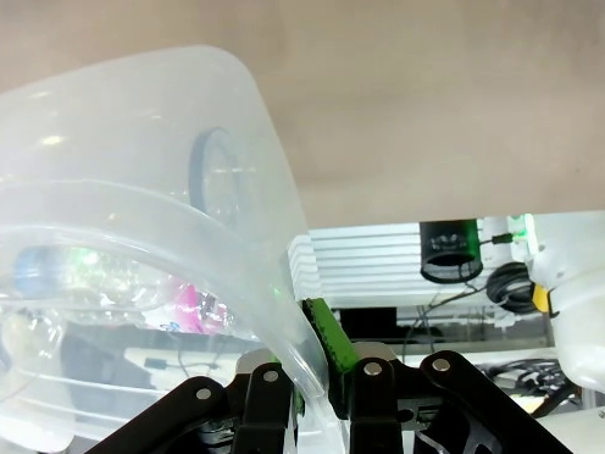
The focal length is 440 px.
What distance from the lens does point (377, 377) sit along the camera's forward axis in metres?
0.108

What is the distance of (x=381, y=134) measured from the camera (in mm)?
296

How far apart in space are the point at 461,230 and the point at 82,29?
46.4cm

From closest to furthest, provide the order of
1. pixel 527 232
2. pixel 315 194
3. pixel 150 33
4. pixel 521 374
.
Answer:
pixel 150 33 → pixel 315 194 → pixel 527 232 → pixel 521 374

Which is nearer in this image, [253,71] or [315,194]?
[253,71]

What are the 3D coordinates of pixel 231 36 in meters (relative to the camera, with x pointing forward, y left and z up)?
(0.240, 0.041, 0.111)

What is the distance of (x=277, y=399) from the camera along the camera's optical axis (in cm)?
10.5

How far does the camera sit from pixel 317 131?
11.80 inches

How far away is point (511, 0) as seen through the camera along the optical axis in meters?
0.198

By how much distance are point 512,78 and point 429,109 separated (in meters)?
0.058

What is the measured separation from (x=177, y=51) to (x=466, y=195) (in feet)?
0.792

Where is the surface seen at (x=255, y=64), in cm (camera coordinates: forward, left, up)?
(25.6, 2.8, 9.9)

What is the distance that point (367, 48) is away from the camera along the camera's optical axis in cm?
23.9

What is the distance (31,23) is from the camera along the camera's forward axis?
0.231 m

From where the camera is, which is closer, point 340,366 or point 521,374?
point 340,366

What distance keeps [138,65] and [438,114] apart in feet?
0.637

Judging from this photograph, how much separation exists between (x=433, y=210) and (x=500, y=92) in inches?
5.16

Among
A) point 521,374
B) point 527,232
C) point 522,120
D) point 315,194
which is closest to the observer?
point 522,120

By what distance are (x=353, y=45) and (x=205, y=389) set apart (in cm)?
20.3

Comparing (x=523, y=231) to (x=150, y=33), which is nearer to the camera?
(x=150, y=33)

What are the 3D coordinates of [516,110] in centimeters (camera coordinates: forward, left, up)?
(26.0, -14.0, 7.6)

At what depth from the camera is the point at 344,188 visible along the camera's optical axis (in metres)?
0.349

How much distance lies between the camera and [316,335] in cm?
13.2
